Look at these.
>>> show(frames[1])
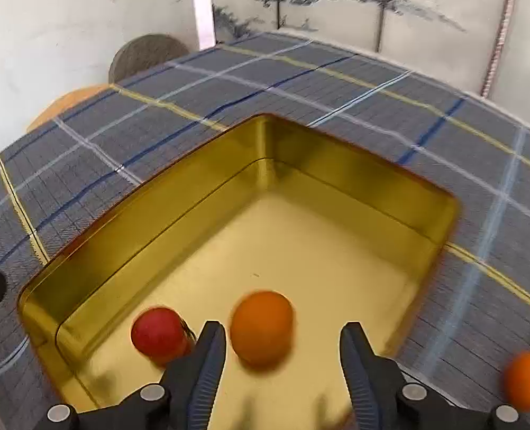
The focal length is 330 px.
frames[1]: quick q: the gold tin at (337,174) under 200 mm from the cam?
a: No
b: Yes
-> a
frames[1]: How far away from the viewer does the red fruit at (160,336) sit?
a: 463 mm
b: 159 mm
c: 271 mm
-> b
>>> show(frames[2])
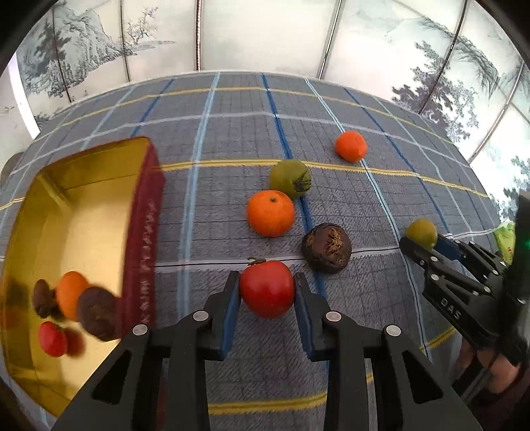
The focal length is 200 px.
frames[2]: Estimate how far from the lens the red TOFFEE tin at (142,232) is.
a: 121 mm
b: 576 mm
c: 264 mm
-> a
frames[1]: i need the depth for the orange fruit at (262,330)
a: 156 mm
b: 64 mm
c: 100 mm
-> a
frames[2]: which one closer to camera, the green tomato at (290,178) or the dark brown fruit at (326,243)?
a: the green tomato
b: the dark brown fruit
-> b
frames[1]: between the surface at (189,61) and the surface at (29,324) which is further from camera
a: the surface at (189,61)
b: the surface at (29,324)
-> a
